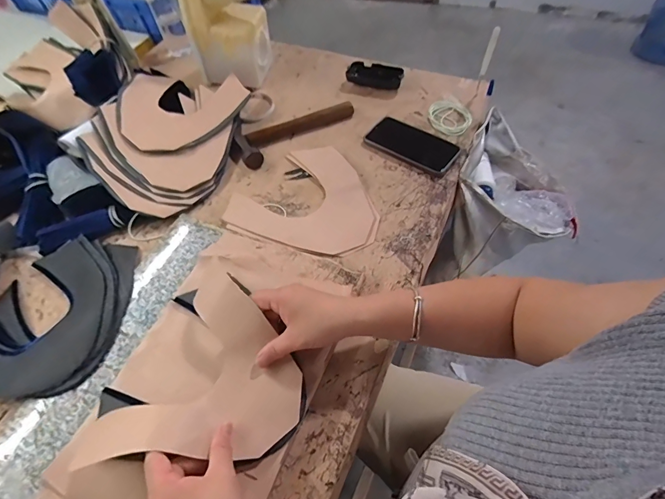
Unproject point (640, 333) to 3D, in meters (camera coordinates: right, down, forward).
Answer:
(0.198, 0.054, 0.238)

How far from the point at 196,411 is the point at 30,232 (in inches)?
16.45

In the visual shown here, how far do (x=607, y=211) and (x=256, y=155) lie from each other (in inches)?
51.55

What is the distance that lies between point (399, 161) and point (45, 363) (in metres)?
0.553

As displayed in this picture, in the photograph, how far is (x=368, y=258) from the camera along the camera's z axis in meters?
0.531

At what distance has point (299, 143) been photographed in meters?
0.670

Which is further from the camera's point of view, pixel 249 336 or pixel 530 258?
pixel 530 258

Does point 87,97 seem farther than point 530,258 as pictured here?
No

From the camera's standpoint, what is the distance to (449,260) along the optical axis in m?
0.735

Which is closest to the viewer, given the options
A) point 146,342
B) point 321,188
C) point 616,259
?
point 146,342

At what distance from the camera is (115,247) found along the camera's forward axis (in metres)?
0.574

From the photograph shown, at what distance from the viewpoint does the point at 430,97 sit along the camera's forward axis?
0.717 metres

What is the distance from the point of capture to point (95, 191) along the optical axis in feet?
1.899

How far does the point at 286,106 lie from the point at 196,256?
1.184ft

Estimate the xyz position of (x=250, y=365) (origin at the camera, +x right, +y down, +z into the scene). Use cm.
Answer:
(-8.8, 12.5, 41.1)

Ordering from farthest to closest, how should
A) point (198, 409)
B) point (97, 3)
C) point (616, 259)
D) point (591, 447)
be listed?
1. point (616, 259)
2. point (97, 3)
3. point (198, 409)
4. point (591, 447)

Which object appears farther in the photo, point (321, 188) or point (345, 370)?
point (321, 188)

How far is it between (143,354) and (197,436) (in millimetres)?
144

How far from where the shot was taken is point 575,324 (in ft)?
1.055

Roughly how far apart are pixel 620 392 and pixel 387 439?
383 mm

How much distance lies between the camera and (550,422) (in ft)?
0.793

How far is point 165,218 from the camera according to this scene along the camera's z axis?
0.590 m

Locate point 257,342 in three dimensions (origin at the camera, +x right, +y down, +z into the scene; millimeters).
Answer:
(-82, 101, 419)
